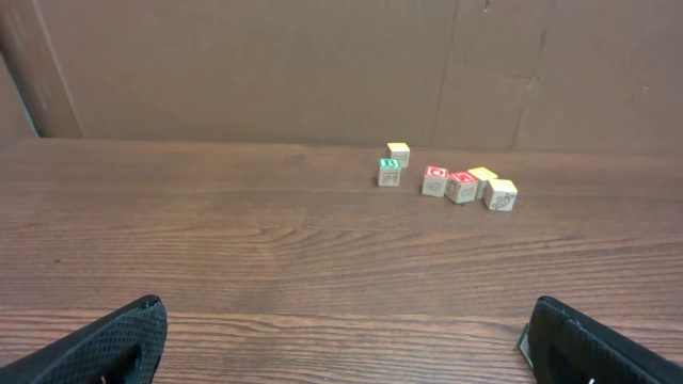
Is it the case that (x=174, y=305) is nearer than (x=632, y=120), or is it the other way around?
(x=174, y=305)

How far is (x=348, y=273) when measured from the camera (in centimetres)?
34.4

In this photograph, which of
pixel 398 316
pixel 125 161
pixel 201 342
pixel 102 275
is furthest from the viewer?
pixel 125 161

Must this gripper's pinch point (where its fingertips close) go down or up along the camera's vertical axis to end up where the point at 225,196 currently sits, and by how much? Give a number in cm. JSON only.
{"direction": "up", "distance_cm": 2.9}

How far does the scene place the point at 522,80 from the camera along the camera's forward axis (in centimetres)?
56.5

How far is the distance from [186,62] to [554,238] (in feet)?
1.937

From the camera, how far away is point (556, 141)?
618 millimetres

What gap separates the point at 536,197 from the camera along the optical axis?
48.4 cm

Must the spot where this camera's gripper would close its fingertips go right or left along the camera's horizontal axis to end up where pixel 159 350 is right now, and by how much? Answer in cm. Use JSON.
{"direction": "left", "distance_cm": 4.9}

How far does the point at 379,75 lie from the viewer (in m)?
0.565

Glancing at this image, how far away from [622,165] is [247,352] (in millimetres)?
659

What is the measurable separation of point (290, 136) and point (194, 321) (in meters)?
0.397

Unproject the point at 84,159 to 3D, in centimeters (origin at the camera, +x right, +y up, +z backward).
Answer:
(-40.7, 5.3, -54.2)

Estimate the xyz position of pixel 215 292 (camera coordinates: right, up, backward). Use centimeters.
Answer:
(-11.8, -9.2, -31.8)

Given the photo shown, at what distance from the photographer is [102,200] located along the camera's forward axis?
1.459 ft

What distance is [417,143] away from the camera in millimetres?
627

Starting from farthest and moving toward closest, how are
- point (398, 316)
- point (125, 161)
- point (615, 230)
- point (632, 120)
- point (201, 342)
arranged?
point (632, 120) > point (125, 161) > point (615, 230) > point (398, 316) > point (201, 342)

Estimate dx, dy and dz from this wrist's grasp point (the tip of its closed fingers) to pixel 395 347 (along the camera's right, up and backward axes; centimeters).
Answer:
(4.3, -8.9, -18.0)

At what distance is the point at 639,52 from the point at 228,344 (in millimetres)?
706

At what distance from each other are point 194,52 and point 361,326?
0.497 meters

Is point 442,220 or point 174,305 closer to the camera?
point 174,305

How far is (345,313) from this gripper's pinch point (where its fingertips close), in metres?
0.219

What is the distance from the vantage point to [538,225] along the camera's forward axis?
425mm

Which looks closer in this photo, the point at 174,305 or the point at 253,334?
the point at 253,334

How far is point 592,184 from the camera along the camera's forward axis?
1.720 feet

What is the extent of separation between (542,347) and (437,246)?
31.0 cm

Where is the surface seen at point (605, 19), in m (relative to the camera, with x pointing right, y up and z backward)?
(0.396, 0.261, -0.517)
